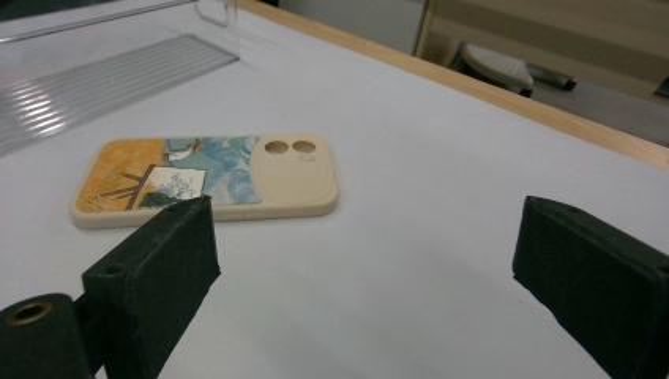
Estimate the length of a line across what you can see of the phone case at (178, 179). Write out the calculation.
True size ≈ 16.6 cm
Endpoints: (81, 185), (333, 171)
Size in the image = √((333 − 81)² + (185 − 171)²) = 252 px
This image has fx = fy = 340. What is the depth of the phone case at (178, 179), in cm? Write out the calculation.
Depth = focal length × true size ÷ size in the image = 340 × 16.6 ÷ 252 = 22.4 cm
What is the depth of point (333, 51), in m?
0.428
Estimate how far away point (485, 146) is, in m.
0.311
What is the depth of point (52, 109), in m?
0.281
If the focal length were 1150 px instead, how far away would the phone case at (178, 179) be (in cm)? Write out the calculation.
Depth = focal length × true size ÷ size in the image = 1150 × 16.6 ÷ 252 = 75.8 cm
